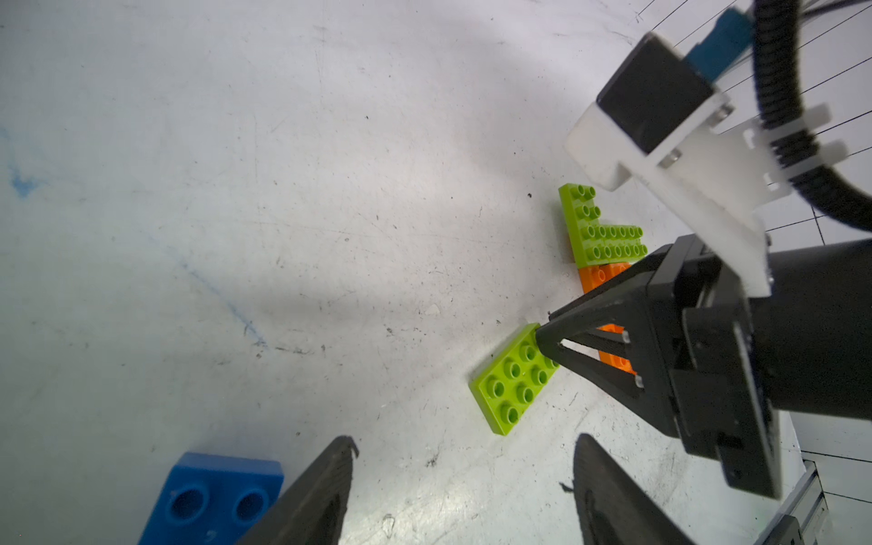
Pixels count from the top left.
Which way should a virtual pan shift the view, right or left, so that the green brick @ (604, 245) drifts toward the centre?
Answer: Right.
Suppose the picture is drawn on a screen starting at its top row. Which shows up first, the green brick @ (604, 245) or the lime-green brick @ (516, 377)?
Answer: The green brick.
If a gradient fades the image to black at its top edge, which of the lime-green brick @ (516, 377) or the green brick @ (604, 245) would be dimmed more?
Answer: The green brick.
